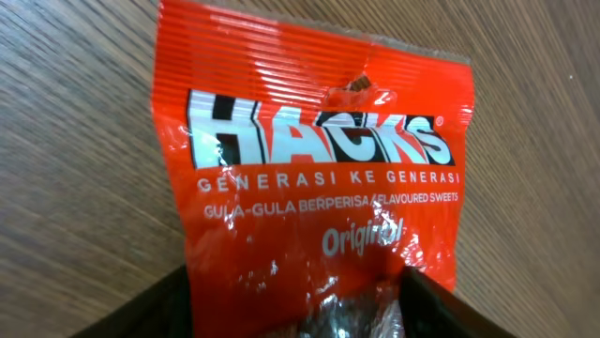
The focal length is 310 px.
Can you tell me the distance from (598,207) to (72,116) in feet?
0.924

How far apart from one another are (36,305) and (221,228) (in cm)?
5.9

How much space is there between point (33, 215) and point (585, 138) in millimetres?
262

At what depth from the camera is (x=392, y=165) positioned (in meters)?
0.090

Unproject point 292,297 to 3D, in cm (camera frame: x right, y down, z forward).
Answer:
(-0.1, 3.1, 7.3)

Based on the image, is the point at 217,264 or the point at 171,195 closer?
the point at 217,264

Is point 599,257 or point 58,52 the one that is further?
point 599,257

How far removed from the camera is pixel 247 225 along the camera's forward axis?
0.071m

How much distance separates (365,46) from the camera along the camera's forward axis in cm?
8.8

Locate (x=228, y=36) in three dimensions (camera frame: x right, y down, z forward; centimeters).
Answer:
(-1.6, -3.1, 7.2)

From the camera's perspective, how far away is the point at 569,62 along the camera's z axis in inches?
6.41

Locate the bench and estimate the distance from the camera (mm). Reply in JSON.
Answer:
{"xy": [76, 188], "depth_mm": 82}

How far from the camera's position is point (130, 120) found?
85 mm

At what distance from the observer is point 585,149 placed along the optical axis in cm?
18.0

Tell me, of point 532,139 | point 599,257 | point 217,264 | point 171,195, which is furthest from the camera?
point 599,257

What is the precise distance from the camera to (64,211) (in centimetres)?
8.2

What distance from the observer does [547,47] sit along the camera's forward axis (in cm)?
15.4

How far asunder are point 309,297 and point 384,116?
6.0 cm
